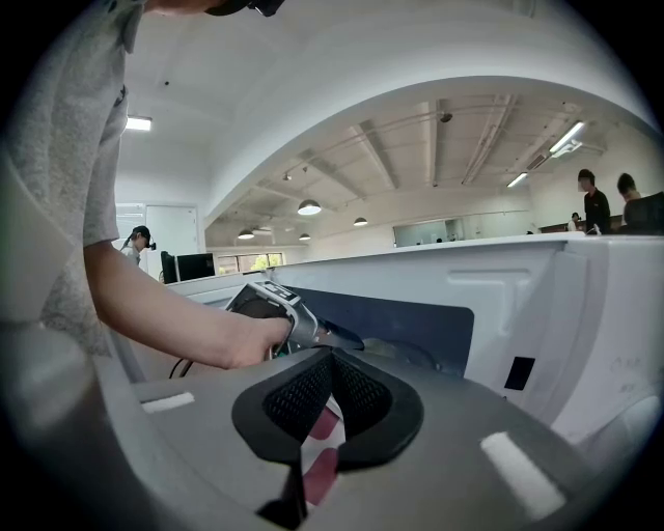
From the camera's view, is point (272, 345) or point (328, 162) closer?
point (272, 345)

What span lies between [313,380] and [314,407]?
0.069ft

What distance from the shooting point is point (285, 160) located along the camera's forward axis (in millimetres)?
1470

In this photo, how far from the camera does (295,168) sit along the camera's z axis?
3.16 meters

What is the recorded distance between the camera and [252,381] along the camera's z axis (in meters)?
0.06

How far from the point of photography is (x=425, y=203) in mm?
4587

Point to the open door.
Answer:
(415, 317)

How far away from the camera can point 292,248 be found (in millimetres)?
6042

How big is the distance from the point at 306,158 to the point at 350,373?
3.71 m

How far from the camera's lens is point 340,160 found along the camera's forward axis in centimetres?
341.4

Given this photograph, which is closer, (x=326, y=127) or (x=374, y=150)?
(x=326, y=127)

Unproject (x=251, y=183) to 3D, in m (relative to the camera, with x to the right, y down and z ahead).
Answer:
(-1.058, -1.106, 1.773)

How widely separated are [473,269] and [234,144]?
2.91m

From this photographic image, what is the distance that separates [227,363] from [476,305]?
184 mm

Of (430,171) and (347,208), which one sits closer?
(430,171)

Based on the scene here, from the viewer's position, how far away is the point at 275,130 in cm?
130.5

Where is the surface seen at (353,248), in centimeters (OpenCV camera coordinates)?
(75.7, -70.0, 566.6)

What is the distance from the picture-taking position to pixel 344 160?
3417mm
